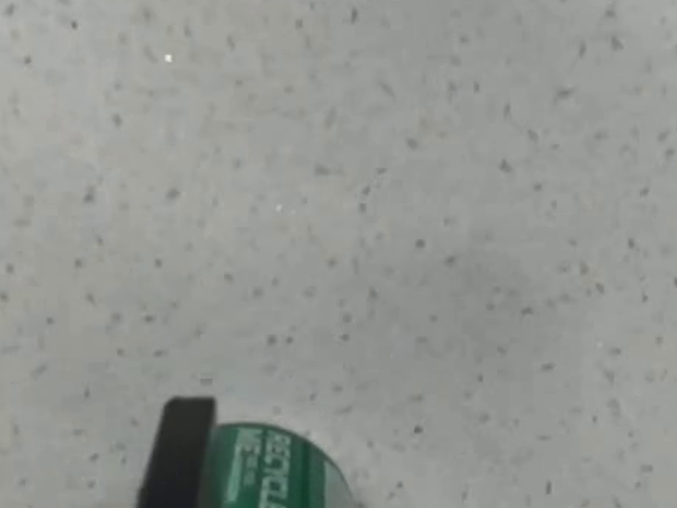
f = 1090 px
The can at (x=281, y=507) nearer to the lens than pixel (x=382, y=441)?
yep
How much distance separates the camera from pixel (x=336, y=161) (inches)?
Pixel (x=336, y=161) sits 10.4 in from the camera.
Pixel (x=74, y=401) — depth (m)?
Seen from the camera, pixel (x=74, y=401) lies at a depth of 0.280 m.
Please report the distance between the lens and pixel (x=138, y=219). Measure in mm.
Pixel (x=138, y=219) appears at a camera distance of 268 mm.
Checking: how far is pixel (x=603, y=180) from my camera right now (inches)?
In camera coordinates, pixel (x=603, y=180) has a depth of 10.5 in.
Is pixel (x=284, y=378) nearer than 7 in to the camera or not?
nope
